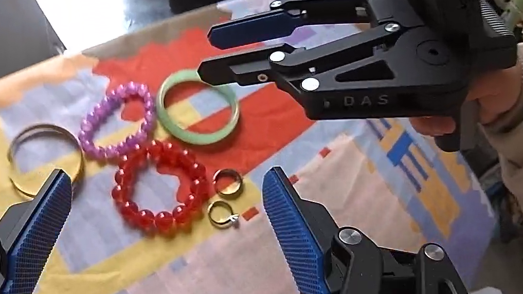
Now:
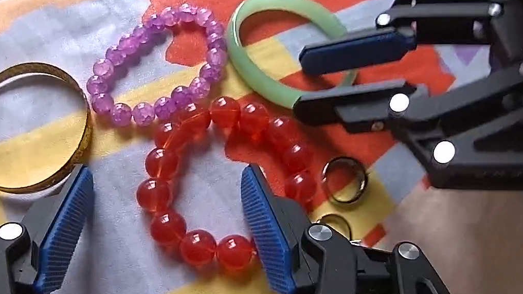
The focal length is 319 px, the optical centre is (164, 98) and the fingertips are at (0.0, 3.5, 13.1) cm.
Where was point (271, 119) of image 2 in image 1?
[181, 150]
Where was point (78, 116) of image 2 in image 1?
[75, 154]
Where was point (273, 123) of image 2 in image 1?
[182, 152]
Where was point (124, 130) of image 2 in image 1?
[101, 160]
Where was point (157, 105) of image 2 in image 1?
[118, 146]
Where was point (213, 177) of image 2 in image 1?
[150, 183]
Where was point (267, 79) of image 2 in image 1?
[179, 128]
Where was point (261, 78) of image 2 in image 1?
[176, 127]
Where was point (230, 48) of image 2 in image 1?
[158, 110]
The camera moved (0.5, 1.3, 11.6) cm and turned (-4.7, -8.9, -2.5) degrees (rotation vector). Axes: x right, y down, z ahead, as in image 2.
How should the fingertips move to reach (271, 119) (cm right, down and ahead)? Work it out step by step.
In image 1: (181, 150)
Lens distortion: small
Corrected for the turn = (181, 150) rotated by (4.7, 8.9, 2.5) degrees = (229, 126)
Parallax in x = 229 - 271 = -42 px
Pixels from centre = 229 - 164 = 65 px
Depth = (focal length * move right - pixels from centre * move ahead) / parallax = (319 * 0.5 - 65 * 11.6) / (-42) = (159.5 - 754) / (-42) = -594.5 / (-42) = 14.2 cm
Right of the camera: about 4.9 cm
Down from the camera: about 1.0 cm
From the fingertips = (right, down, depth) - fingertips = (4.9, 1.0, 14.2) - (0.0, 3.5, 13.1) = (4.9, -2.5, 1.1) cm
Would closing now pinch that exact spot? no
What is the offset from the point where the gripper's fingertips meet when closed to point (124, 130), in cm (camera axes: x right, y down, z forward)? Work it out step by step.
In image 1: (101, 160)
Lens distortion: too large to triangulate
Estimated depth: about 13.7 cm
Right of the camera = (x - centre x) * depth / focal length = (124 - 164) * 13.7 / 319 = -1.7 cm
Down from the camera = (y - centre y) * depth / focal length = (130 - 98) * 13.7 / 319 = 1.4 cm
From the fingertips = (right, down, depth) - fingertips = (-1.7, 1.4, 13.7) - (0.0, 3.5, 13.1) = (-1.7, -2.1, 0.6) cm
Would closing now pinch that exact spot? no
